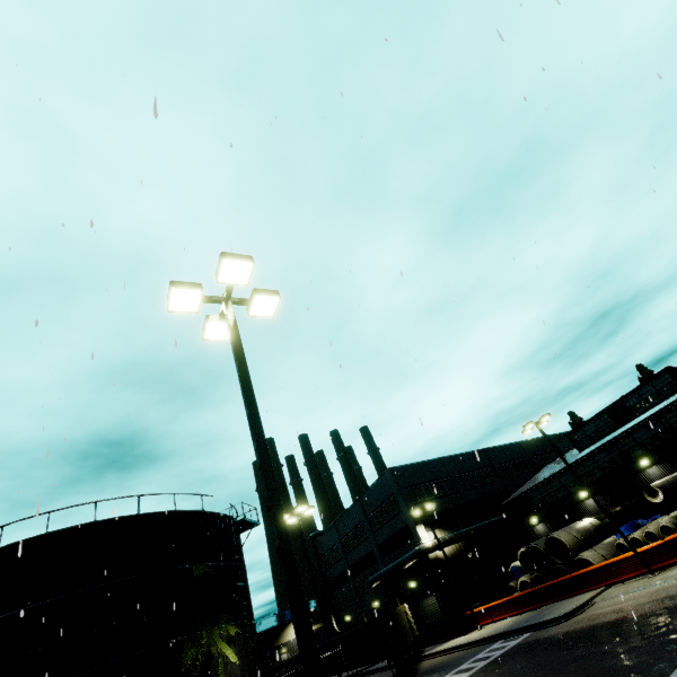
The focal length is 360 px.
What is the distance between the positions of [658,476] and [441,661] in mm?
21200

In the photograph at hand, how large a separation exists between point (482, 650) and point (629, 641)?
43.1ft

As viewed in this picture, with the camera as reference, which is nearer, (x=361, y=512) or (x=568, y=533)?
(x=568, y=533)

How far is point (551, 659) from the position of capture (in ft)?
51.1

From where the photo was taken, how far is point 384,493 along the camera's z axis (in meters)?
41.5

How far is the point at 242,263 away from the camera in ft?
24.6

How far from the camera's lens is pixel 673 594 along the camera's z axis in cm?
1681

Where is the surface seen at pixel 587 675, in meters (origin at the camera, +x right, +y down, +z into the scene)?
(8.16, 11.08, 12.32)

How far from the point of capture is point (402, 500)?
38609 millimetres

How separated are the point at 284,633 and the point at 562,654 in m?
66.2

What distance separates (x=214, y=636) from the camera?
740 inches

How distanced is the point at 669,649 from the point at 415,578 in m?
29.6

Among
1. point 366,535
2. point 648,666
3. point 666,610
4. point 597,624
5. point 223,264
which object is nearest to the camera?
point 223,264

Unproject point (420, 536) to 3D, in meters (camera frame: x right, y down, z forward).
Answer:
(7.97, 19.53, 36.35)

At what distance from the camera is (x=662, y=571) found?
21382mm

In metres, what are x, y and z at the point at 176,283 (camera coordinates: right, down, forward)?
(-3.40, -1.15, 7.44)

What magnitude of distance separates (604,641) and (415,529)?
23381 mm

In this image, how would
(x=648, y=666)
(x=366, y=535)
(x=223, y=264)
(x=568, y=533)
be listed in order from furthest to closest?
(x=366, y=535) > (x=568, y=533) > (x=648, y=666) > (x=223, y=264)

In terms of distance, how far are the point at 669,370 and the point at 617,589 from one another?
1812 cm

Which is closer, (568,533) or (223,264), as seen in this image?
(223,264)

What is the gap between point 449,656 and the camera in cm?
2647

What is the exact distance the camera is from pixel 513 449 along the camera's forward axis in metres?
51.8
